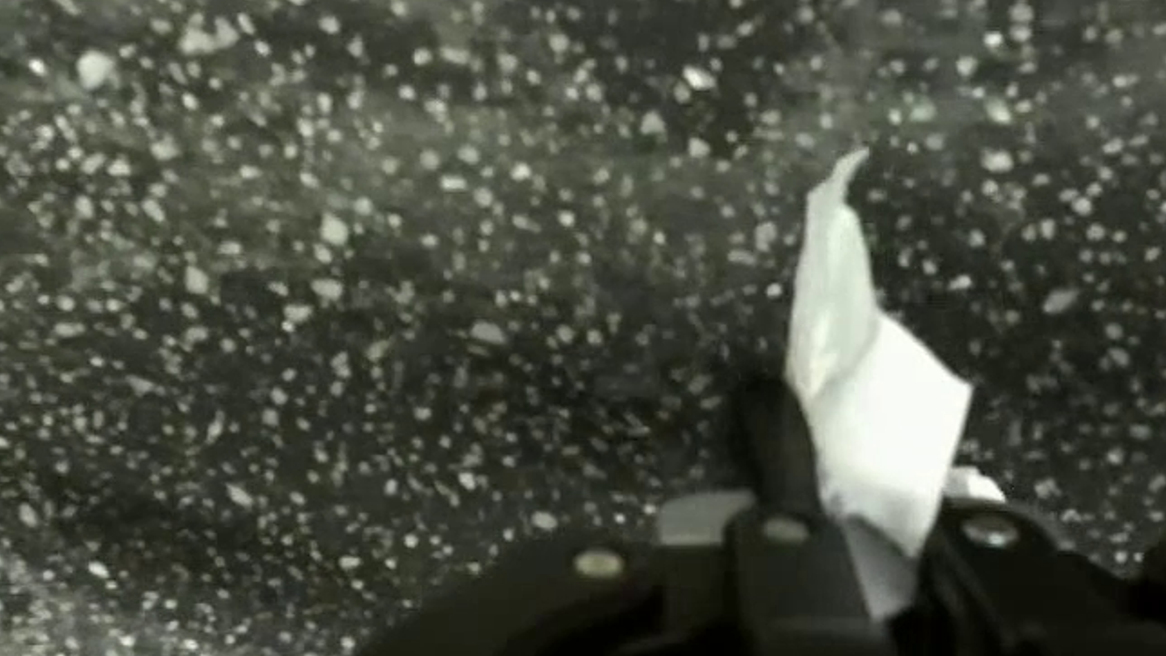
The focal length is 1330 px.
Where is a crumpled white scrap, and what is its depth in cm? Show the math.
Pixel: (888, 424)
Opposite edges: (818, 183), (925, 539)
Size in the image = √((925 - 818)² + (539 - 183)²) = 372 px
Actual size ≈ 4.2 cm
Depth = focal length × actual size / size in the image = 1330 × 4.2 / 372 = 15.0 cm
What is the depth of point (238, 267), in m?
0.18
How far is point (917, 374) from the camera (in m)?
0.15
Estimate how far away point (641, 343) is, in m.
0.17
